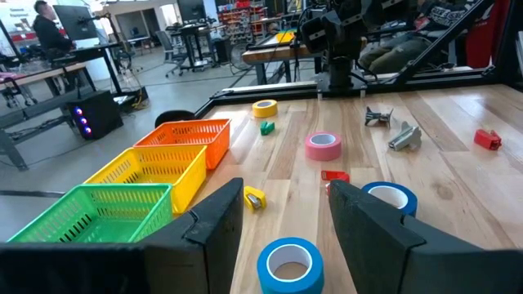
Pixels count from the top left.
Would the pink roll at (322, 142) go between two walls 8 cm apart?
Yes
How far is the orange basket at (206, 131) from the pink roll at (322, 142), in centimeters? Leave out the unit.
23
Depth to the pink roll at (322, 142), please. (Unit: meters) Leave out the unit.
0.46
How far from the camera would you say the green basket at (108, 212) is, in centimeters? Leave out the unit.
37
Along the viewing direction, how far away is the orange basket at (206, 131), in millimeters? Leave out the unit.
536
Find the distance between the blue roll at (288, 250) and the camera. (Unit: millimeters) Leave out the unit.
263
